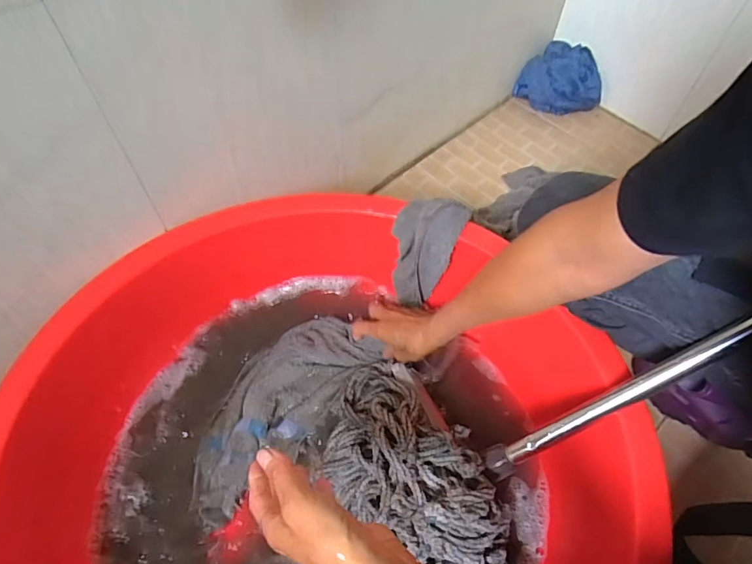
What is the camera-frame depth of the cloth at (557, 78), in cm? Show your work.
Edges: (513, 86), (602, 86)
Physical size across the view ≈ 18.9 cm
Size in pixels = 602 - 513 = 89 px
Focal length ≈ 470 px
Distance = focal length * physical size / size in pixels = 470 * 18.9 / 89 = 99.8 cm
